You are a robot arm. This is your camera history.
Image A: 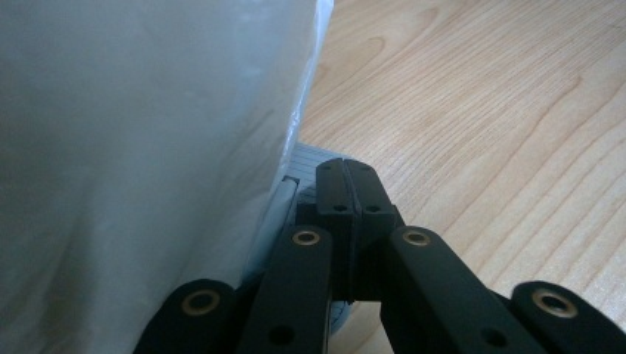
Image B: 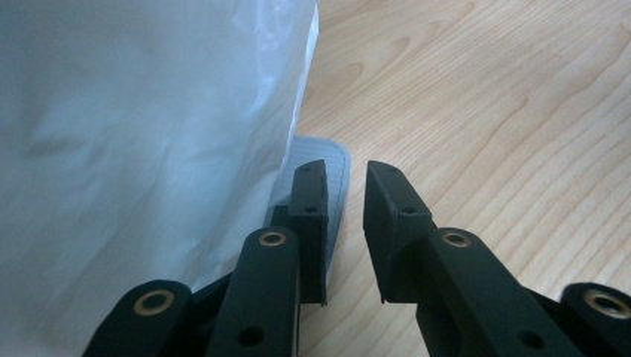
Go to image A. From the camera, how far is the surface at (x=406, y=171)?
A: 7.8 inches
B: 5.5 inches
B: 5.5 inches
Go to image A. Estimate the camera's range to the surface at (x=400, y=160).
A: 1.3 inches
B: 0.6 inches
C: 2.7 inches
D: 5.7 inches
D: 5.7 inches
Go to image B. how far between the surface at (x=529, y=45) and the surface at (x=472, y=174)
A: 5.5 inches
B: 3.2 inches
A: 5.5 inches
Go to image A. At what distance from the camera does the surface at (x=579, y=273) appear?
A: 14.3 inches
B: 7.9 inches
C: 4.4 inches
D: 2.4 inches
C: 4.4 inches
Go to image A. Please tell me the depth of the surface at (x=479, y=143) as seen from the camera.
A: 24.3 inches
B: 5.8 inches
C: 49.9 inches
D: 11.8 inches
B: 5.8 inches
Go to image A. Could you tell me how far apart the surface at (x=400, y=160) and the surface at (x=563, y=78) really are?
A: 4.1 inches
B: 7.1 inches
A: 4.1 inches
